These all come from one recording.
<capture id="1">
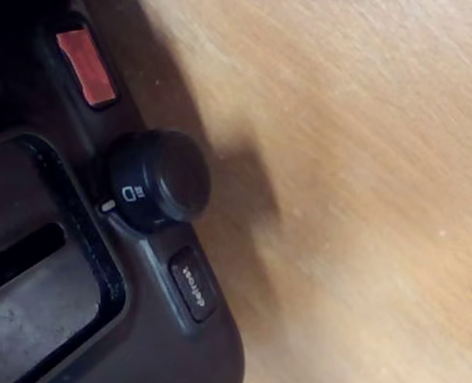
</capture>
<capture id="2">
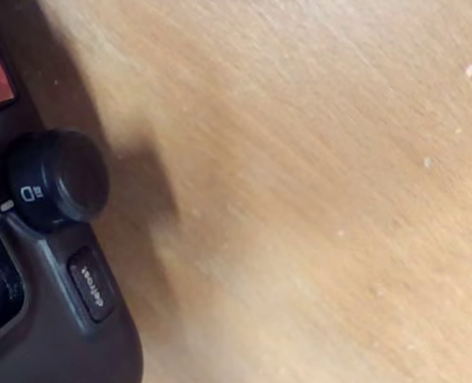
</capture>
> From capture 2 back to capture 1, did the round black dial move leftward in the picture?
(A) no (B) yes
(A)
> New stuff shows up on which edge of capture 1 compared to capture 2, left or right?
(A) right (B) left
(B)
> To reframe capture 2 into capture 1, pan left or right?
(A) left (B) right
(A)
